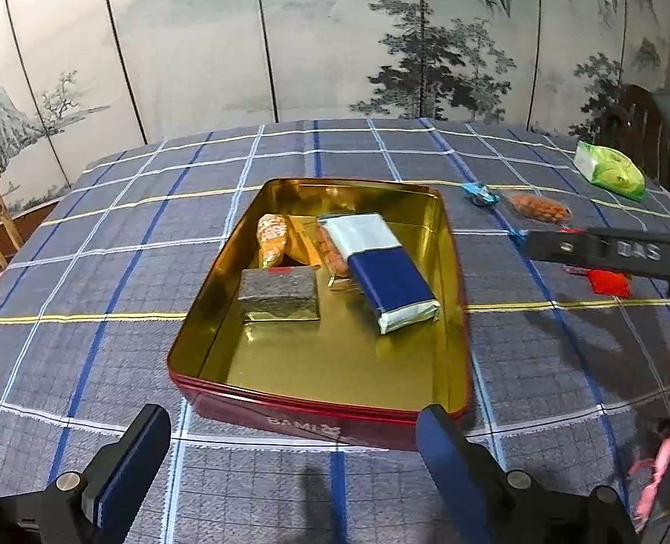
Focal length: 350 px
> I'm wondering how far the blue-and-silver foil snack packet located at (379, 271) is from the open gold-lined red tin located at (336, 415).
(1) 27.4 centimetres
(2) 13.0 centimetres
2
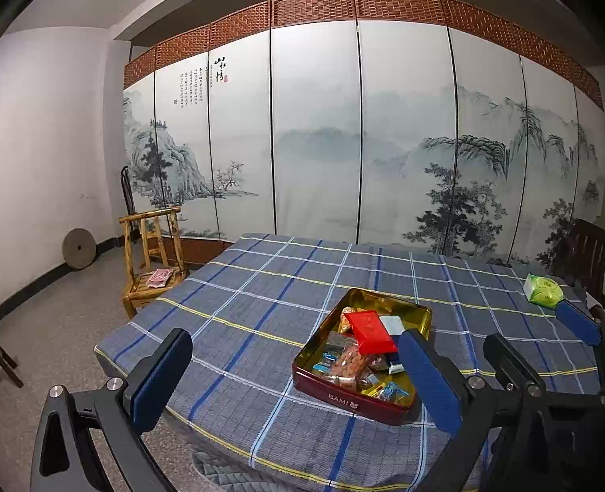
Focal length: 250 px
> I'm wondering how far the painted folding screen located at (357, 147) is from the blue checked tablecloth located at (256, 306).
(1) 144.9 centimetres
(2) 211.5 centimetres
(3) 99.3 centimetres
3
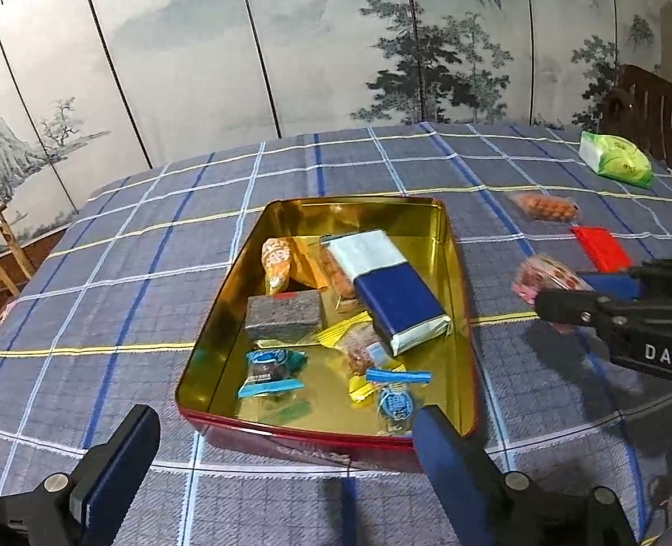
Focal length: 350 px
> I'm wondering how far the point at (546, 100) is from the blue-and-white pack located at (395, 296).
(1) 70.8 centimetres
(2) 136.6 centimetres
2
